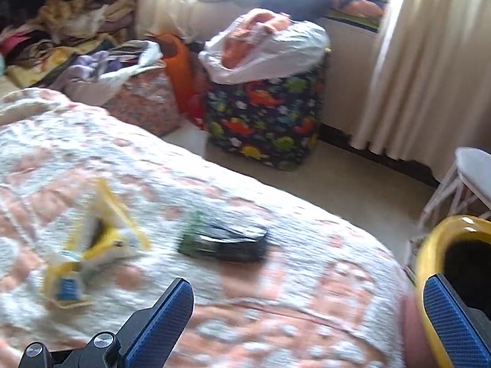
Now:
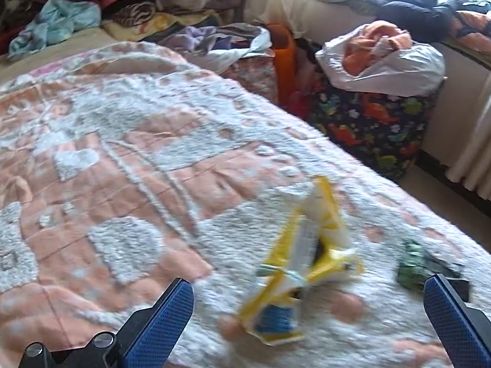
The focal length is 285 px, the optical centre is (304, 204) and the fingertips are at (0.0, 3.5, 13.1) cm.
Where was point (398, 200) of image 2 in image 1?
[206, 178]
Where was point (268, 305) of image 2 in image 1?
[58, 278]
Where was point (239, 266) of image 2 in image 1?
[57, 256]
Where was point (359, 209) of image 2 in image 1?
[159, 194]
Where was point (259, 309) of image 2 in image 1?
[51, 281]
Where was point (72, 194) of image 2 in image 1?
out of view
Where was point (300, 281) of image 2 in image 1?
[76, 257]
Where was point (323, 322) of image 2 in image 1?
[108, 291]
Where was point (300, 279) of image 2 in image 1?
[76, 256]
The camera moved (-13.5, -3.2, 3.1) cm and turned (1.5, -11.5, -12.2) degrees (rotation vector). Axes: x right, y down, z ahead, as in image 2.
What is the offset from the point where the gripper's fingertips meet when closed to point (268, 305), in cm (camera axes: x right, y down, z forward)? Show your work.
Match in image 1: (58, 278)
Lens distortion: too large to triangulate
Depth ≈ 14.3 cm
Right of the camera ≈ -1.9 cm
Down from the camera ≈ 5.3 cm
From the fingertips = (right, down, depth) - fingertips = (-1.9, 5.3, 14.3) - (0.0, 3.5, 13.1) = (-1.9, 1.8, 1.2) cm
Would the fingertips close on that exact spot? no
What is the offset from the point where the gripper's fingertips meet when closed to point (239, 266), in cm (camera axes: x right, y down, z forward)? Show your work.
Match in image 1: (57, 256)
Lens distortion: too large to triangulate
Depth ≈ 18.0 cm
Right of the camera = (x - centre x) * depth / focal length = (239 - 304) * 18.0 / 285 = -4.1 cm
Down from the camera = (y - centre y) * depth / focal length = (266 - 204) * 18.0 / 285 = 3.9 cm
From the fingertips = (right, down, depth) - fingertips = (-4.1, 3.9, 18.0) - (0.0, 3.5, 13.1) = (-4.1, 0.4, 4.9) cm
Would the fingertips close on that exact spot? no
